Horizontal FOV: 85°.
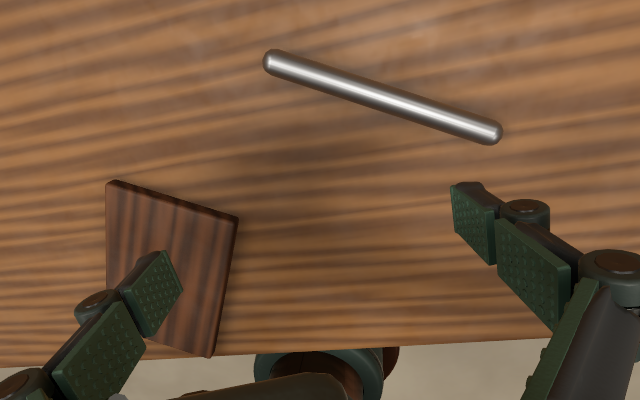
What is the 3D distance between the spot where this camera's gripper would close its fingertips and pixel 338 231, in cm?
21.3

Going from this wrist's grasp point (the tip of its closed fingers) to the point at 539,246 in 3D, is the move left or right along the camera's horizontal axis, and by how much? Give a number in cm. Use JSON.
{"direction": "right", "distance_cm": 7.0}

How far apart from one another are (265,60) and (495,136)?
0.675 feet

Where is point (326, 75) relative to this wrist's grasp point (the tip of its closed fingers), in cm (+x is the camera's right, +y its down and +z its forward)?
(1.0, -12.5, 12.6)

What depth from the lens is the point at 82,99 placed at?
0.363 m

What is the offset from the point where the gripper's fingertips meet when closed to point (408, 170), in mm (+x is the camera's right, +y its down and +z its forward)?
(91, -48, 172)

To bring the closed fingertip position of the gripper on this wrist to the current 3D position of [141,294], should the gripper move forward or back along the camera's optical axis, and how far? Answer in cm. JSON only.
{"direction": "back", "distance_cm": 2.6}

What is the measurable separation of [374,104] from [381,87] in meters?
0.015

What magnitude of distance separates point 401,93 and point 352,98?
41mm

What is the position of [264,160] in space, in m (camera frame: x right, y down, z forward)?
(-0.057, -0.041, 0.361)

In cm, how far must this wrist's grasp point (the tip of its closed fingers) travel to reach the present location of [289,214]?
21.3

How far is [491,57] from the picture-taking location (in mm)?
293

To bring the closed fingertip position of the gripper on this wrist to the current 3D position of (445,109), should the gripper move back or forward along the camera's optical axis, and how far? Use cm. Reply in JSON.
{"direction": "forward", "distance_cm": 12.5}

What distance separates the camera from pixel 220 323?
0.465 metres

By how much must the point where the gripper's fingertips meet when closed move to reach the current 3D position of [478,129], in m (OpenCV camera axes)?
(0.138, -0.079, 0.125)

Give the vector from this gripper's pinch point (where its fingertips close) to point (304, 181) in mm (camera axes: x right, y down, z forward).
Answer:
(-11, -39, 193)

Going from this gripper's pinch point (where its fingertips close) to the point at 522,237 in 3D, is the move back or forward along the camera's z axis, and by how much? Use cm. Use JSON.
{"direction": "back", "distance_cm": 6.0}

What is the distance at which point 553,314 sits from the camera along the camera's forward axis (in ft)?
0.331

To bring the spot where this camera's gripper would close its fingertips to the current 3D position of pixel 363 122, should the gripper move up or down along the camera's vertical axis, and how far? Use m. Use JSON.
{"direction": "up", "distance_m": 0.092}

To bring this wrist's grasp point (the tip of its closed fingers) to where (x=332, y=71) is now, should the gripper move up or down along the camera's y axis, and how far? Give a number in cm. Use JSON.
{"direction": "up", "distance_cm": 12.9}
